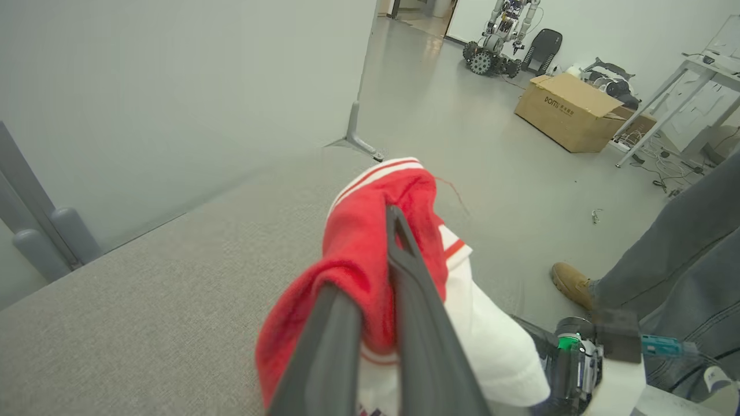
the cardboard box physical width: 0.47 m
the cardboard box overall length: 0.69 m
